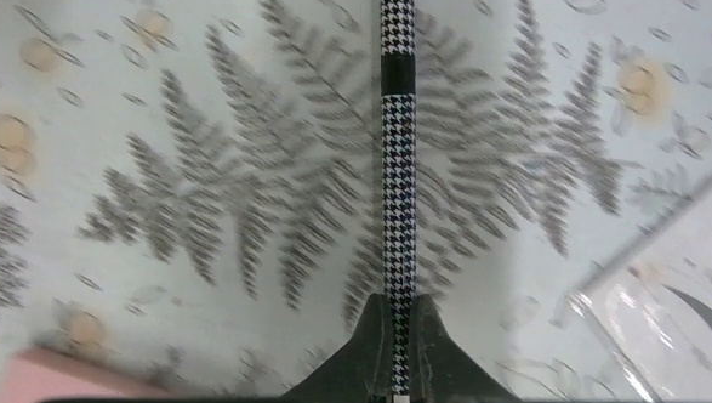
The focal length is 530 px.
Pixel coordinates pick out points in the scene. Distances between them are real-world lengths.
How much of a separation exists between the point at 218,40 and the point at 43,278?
0.086m

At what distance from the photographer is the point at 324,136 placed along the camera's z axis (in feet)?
0.507

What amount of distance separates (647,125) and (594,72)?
0.072 ft

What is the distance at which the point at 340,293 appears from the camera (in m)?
0.154

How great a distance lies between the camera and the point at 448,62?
15.2 centimetres

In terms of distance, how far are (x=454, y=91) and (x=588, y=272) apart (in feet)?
0.217

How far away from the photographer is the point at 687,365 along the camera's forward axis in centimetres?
14.5

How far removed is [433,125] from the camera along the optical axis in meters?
0.152

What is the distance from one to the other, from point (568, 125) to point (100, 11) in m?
0.138

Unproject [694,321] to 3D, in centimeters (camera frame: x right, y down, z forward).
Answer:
(10.2, 3.6, 14.6)

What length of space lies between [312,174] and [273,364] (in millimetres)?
57

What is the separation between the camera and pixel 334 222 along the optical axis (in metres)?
0.154

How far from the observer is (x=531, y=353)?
149 mm

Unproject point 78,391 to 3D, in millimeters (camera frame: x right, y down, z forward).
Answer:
(-78, 54, 150)

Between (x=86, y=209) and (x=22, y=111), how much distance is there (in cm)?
3.3

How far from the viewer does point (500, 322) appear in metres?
0.150

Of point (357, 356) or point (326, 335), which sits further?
point (326, 335)

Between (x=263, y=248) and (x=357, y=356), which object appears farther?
(x=263, y=248)

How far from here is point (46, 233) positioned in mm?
160

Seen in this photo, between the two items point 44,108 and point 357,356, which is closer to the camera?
point 357,356

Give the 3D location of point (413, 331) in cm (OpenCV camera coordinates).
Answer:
(1.2, 2.8, 10.9)
